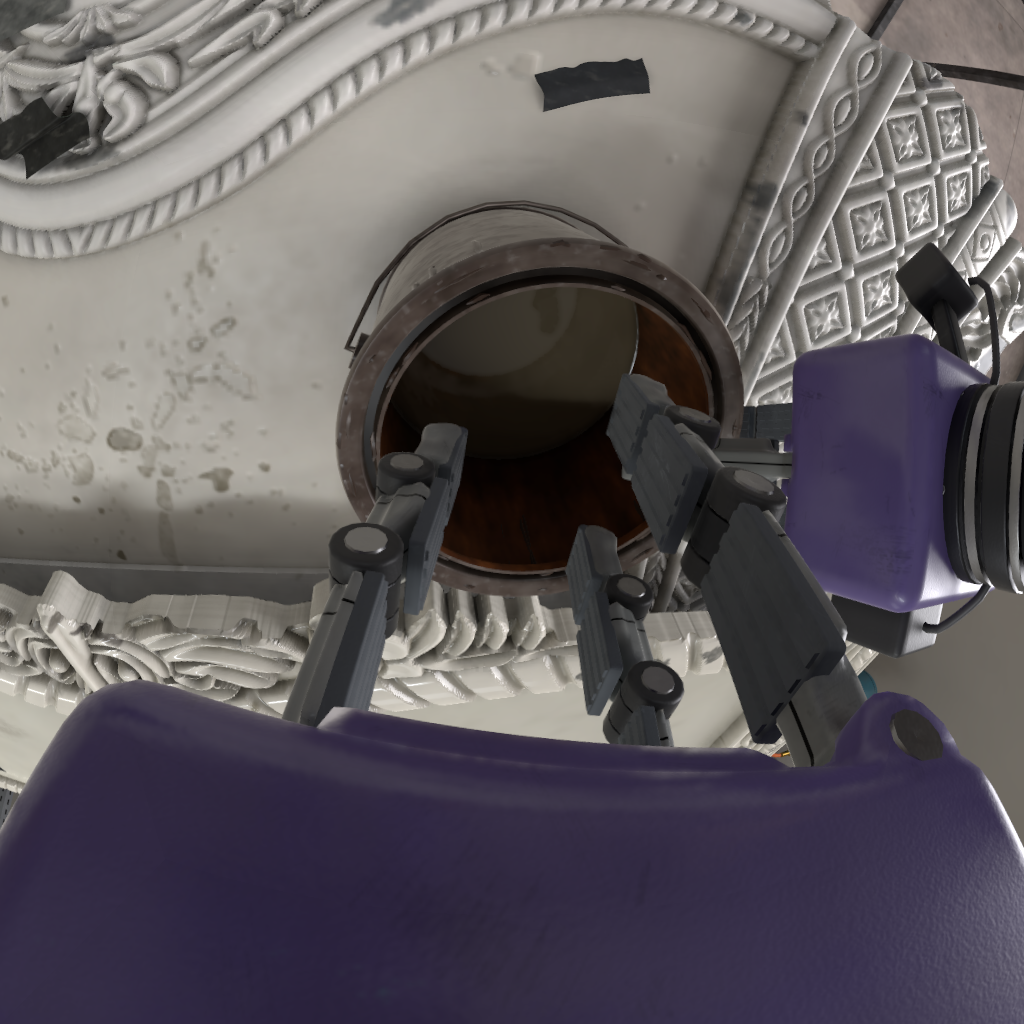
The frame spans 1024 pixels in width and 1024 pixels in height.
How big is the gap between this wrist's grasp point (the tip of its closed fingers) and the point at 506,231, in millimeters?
149

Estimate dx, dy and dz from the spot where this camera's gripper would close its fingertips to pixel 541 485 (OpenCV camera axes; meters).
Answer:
(0.016, -0.015, 0.224)

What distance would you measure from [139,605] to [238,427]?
0.180 m

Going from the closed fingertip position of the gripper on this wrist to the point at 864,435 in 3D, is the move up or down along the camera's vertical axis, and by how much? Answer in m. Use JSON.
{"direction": "up", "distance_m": 0.018}

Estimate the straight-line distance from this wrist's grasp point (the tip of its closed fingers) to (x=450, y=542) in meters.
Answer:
0.169

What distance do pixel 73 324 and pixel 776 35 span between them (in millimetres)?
570

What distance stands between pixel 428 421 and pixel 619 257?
213mm

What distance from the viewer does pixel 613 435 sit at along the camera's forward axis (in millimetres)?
147

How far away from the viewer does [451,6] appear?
19.8 centimetres

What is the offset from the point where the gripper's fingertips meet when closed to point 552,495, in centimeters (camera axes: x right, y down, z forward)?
(2.4, -0.8, 21.5)

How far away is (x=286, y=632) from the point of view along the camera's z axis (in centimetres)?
37.6

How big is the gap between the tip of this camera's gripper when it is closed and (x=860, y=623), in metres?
0.125

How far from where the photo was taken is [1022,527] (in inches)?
3.39

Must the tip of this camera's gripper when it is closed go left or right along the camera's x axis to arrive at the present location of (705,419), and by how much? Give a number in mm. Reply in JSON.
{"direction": "right", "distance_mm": 42}

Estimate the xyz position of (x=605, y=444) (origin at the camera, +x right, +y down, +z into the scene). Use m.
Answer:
(0.068, -0.049, 0.367)

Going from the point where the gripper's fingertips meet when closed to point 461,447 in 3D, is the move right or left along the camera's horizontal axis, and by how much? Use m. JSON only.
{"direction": "left", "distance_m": 0.020}

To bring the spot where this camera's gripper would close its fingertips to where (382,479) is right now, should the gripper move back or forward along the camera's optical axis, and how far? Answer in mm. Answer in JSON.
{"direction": "back", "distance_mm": 23}

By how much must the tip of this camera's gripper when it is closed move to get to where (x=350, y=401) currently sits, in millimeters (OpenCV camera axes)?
(-72, -42, 56)

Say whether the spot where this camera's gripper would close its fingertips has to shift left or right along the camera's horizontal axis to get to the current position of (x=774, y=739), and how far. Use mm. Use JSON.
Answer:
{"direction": "right", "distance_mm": 32}

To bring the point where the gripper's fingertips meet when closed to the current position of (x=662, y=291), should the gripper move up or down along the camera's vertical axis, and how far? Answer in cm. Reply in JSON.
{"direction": "up", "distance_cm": 8.8}
